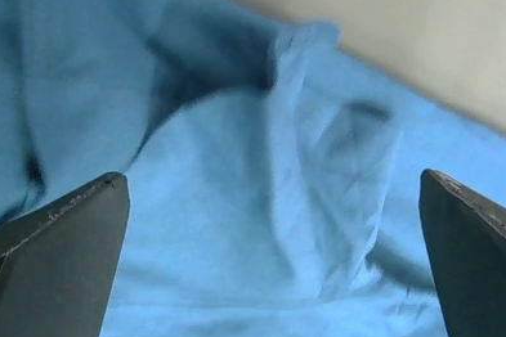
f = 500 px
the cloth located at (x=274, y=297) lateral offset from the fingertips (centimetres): 0.3 right
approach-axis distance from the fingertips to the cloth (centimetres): 2.2
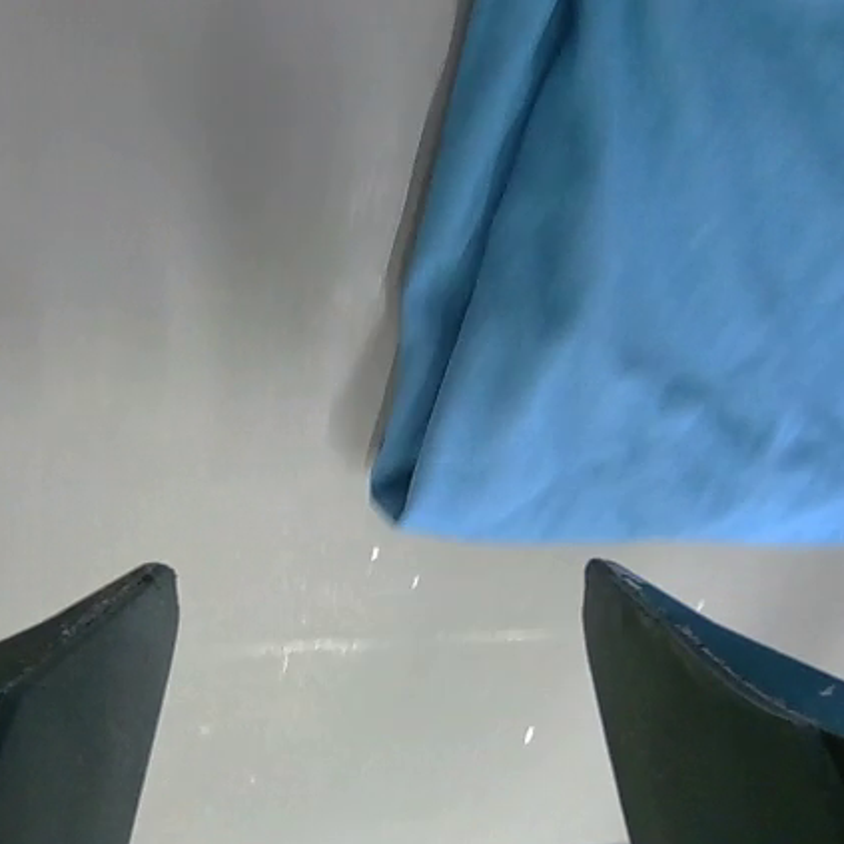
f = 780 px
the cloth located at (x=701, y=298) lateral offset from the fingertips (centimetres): 7.3 right
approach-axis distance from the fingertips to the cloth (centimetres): 6.4
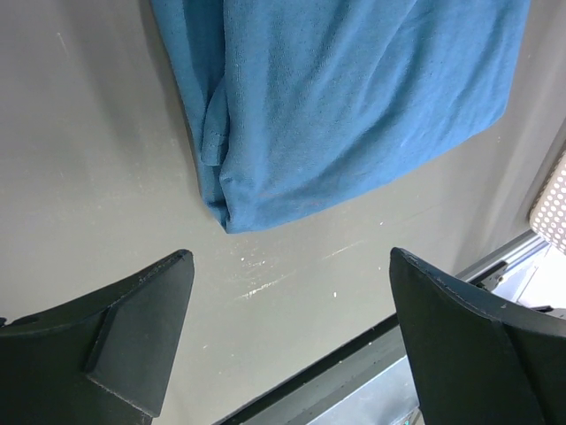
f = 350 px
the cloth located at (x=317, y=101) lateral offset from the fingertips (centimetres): 1.3 right
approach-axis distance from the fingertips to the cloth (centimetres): 7.2
